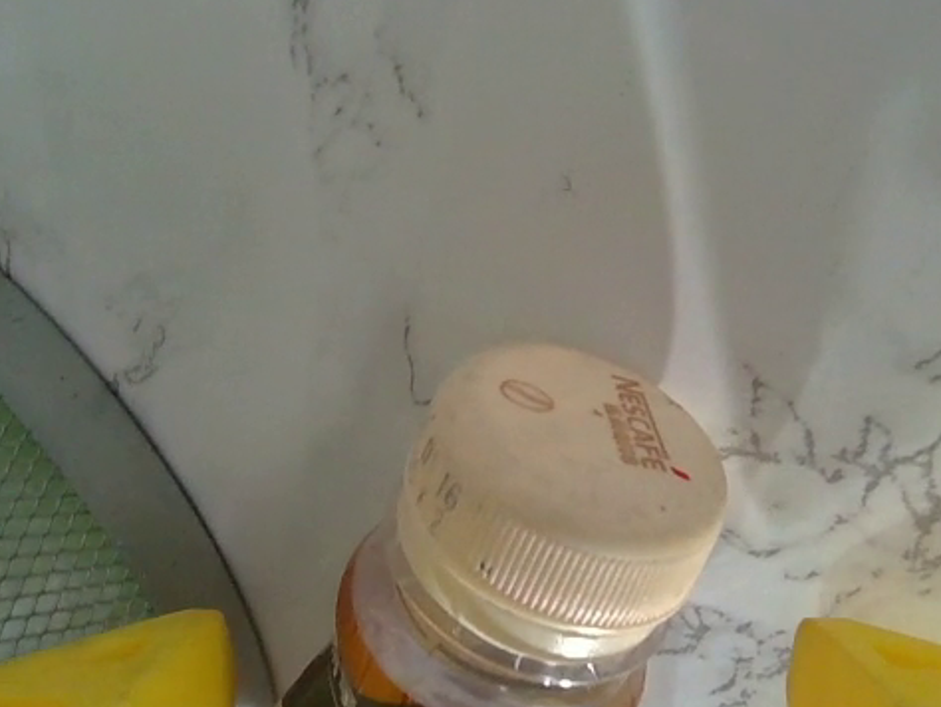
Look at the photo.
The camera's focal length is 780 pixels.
Q1. Give three numbers, x, y, z, in meters: the position of the brown bottle relative to the camera, with axes x right, y down, z forward.
A1. (0.000, 0.023, 0.072)

